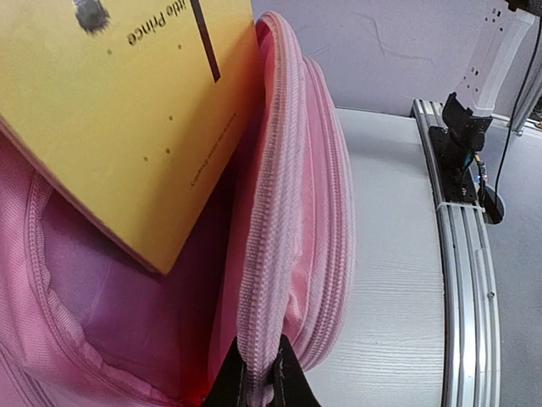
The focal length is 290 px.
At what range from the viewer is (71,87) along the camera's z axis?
0.067m

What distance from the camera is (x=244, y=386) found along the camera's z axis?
6.7 centimetres

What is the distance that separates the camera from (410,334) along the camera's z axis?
0.344m

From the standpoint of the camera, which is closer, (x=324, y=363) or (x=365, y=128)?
(x=324, y=363)

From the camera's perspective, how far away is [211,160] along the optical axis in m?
0.147

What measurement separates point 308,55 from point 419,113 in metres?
0.292

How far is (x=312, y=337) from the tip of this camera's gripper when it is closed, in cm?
1.7

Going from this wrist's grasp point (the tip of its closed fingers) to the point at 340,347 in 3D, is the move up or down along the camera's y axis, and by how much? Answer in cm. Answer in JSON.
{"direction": "down", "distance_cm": 15.1}

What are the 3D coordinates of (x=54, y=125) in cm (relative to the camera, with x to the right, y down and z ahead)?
(-6.0, -2.1, 6.6)

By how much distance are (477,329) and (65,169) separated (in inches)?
19.47

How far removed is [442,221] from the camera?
0.435 metres

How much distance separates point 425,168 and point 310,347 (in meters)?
0.531

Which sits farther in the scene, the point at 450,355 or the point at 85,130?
the point at 450,355

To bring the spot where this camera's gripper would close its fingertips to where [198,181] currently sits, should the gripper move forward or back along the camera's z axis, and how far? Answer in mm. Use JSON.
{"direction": "forward", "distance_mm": 47}

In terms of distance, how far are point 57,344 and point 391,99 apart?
725 mm

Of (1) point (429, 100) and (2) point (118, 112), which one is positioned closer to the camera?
(2) point (118, 112)

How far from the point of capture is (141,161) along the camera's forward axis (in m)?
0.103

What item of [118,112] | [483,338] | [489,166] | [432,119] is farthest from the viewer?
[432,119]

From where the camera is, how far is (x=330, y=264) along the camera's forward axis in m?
0.102

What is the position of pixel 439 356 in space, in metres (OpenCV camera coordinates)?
(0.251, 0.226, 0.316)

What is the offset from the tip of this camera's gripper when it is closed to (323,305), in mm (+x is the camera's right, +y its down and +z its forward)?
(21, -13, 3)

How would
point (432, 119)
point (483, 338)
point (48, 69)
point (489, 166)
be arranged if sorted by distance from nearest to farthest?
point (48, 69) < point (483, 338) < point (489, 166) < point (432, 119)

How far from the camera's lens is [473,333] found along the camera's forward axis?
0.315 meters

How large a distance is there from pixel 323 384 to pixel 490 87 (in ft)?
1.624

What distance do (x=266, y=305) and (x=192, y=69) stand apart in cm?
9.9

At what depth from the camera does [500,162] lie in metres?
0.499

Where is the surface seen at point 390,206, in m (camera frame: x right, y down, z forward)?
(0.222, 0.014, 0.471)
